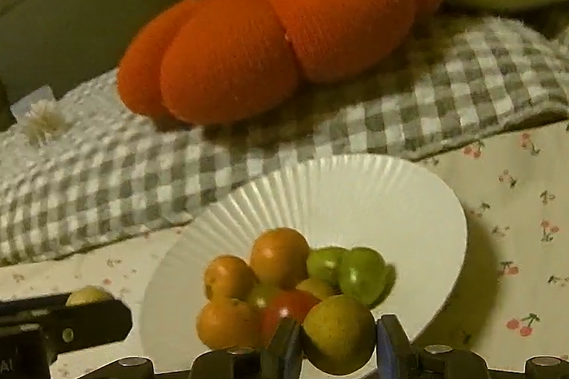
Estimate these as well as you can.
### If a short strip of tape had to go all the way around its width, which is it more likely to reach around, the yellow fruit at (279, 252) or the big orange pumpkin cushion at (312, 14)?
the yellow fruit

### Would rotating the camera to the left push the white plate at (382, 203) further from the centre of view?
yes

